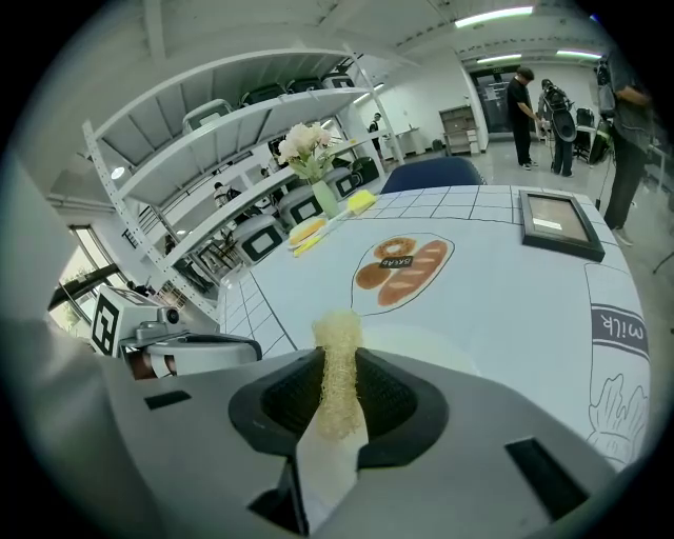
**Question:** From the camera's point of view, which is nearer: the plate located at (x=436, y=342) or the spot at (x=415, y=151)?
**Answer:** The plate located at (x=436, y=342).

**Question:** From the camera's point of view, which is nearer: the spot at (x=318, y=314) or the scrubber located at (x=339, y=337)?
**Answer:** The scrubber located at (x=339, y=337).

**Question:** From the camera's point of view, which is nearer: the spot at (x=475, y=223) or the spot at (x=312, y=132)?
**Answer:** The spot at (x=475, y=223).

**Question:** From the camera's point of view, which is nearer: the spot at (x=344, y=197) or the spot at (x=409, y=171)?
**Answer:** The spot at (x=409, y=171).

